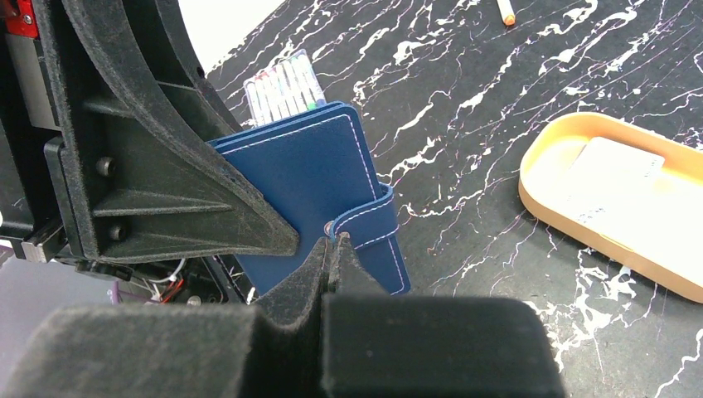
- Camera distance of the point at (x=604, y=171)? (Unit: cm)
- 31.3 centimetres
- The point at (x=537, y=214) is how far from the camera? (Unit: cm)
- 32.6 centimetres
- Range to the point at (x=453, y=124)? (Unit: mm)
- 406 millimetres
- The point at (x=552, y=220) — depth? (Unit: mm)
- 313 millimetres
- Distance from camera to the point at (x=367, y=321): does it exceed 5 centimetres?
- no
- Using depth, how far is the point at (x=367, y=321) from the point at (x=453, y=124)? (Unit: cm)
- 40.2 centimetres
